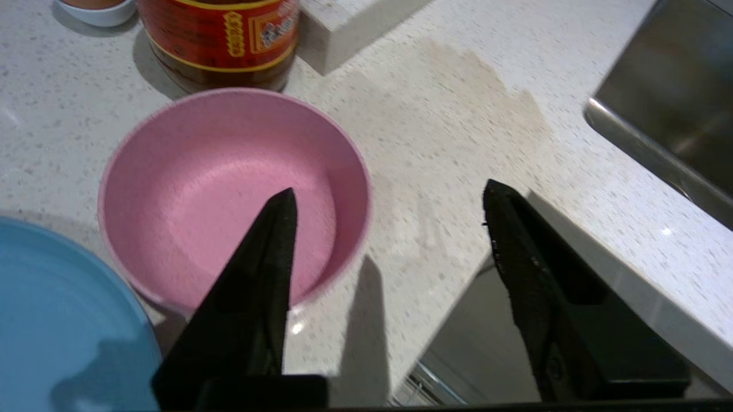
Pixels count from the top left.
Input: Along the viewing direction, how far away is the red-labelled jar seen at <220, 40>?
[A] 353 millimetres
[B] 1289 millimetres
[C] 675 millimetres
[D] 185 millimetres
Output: [D] 185 millimetres
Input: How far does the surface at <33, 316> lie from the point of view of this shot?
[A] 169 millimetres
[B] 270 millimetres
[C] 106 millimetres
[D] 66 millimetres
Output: [A] 169 millimetres
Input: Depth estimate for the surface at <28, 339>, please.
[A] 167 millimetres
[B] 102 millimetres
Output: [A] 167 millimetres
